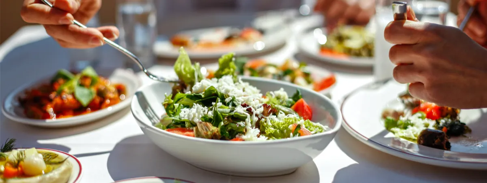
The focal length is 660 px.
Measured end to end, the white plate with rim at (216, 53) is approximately 9.6 inches.
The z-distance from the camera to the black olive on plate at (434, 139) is 29.8 inches.
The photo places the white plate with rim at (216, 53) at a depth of 45.9 inches.
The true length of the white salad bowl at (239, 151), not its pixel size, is 8.1 inches.
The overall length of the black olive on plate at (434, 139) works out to 1.5 inches.
